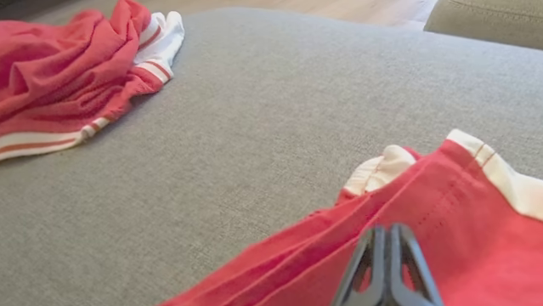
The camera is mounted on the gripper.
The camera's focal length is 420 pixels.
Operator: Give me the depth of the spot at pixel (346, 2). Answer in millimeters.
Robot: 1414 mm
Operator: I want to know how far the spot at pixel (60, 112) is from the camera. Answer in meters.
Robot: 0.32 m
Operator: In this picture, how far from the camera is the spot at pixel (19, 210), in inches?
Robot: 11 in
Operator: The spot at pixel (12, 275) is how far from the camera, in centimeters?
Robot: 23 cm
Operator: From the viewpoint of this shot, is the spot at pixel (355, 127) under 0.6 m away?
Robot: yes
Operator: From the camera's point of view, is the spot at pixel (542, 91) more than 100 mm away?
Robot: yes
